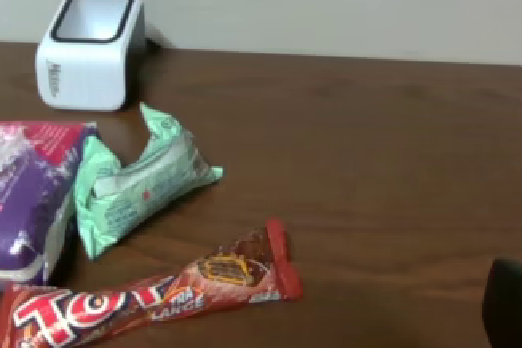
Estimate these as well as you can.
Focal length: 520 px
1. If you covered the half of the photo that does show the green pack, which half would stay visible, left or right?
right
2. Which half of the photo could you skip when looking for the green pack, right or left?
right
